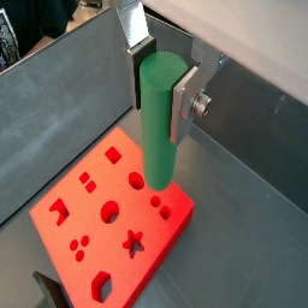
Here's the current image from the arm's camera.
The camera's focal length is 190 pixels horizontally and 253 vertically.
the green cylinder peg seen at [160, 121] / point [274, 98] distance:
29.1 cm
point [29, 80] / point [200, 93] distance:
46.9 cm
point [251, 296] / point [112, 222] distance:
26.6 cm
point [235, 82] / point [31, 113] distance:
45.2 cm
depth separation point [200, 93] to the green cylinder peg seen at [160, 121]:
2.0 cm
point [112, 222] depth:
37.6 cm
